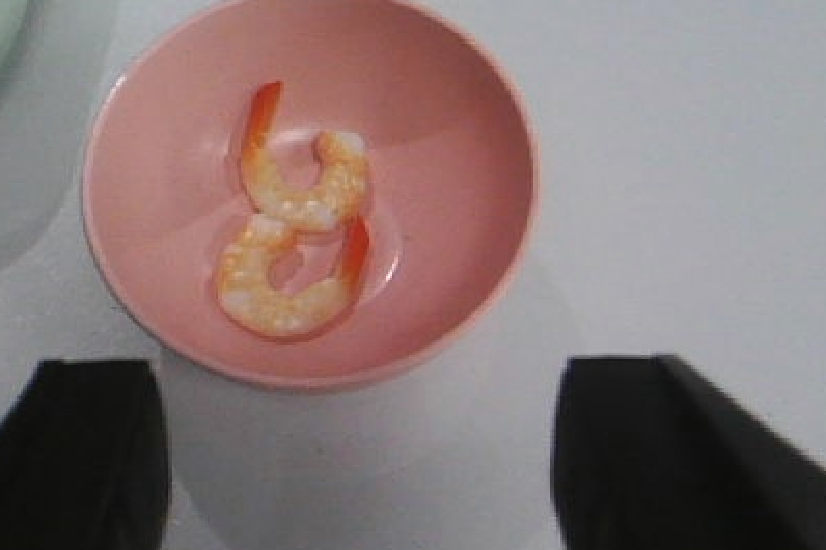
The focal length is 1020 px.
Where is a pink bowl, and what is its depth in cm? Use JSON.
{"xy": [368, 63], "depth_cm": 34.9}
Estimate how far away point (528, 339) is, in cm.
33.9
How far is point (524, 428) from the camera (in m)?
0.32
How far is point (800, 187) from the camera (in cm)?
36.4
